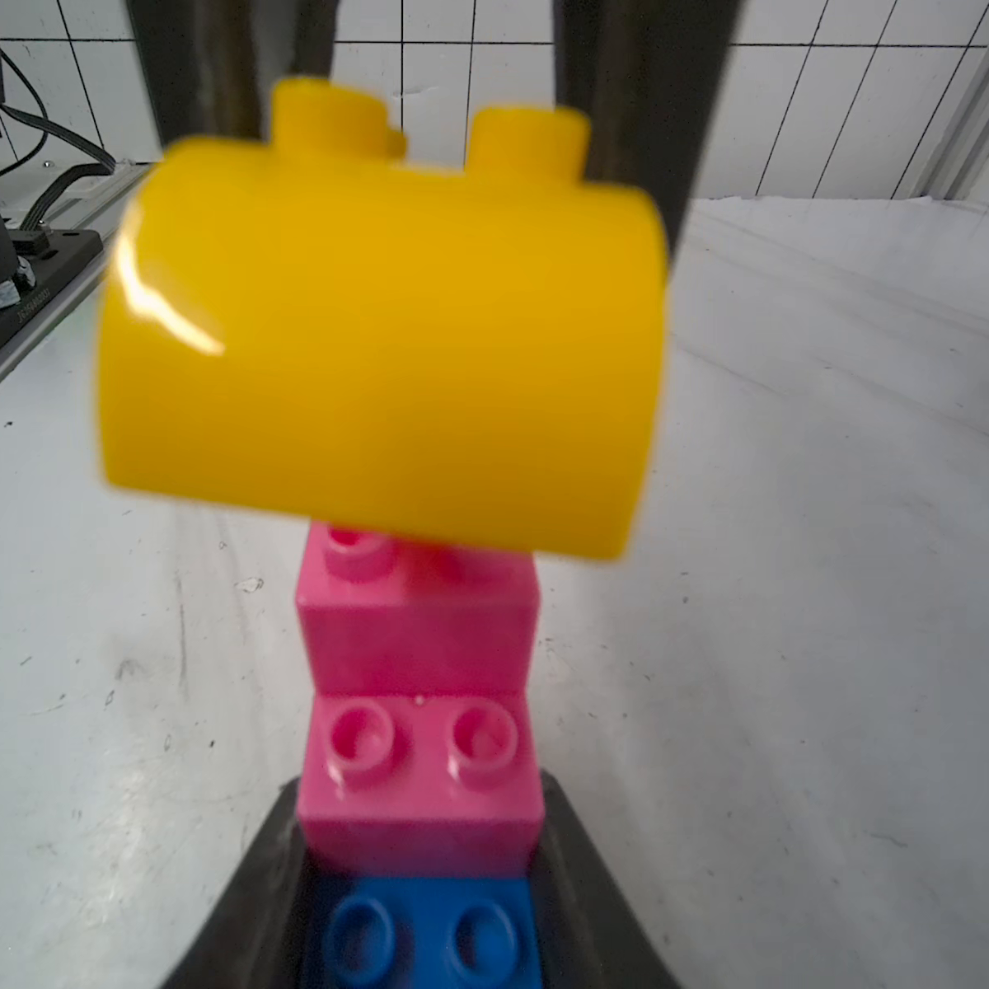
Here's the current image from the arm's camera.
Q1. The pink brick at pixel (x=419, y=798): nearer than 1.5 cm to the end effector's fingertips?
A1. No

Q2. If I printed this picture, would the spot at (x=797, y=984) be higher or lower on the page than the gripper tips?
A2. The spot at (x=797, y=984) is lower in the picture.

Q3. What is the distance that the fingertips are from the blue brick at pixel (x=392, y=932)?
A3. Measured from the fingertips, the blue brick at pixel (x=392, y=932) is 1.1 in away.

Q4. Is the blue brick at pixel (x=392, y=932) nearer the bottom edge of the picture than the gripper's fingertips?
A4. Yes.

